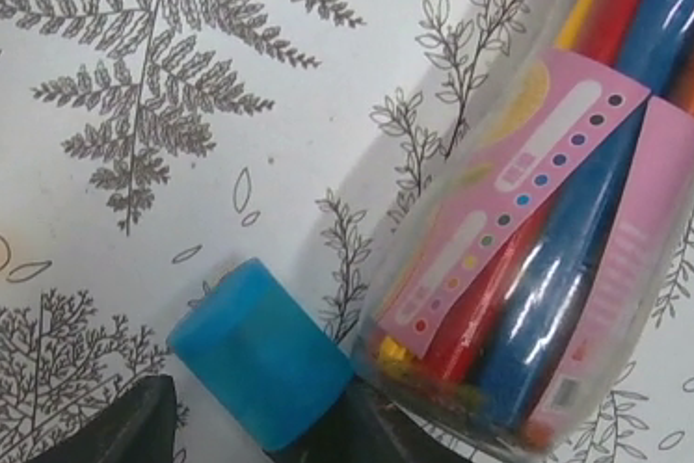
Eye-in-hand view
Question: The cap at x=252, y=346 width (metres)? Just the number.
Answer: 0.034

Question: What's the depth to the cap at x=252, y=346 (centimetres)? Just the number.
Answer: 14.7

